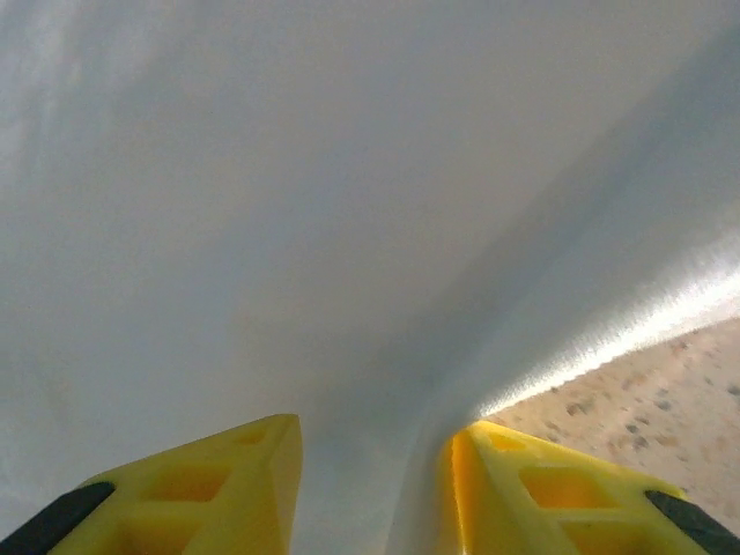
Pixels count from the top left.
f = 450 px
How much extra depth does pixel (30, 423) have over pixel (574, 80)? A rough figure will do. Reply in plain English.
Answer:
5 centimeters behind.
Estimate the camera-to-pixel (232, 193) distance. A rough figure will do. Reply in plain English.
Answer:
12 centimeters.
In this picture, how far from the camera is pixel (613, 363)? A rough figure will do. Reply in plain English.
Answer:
Roughly 10 centimeters.
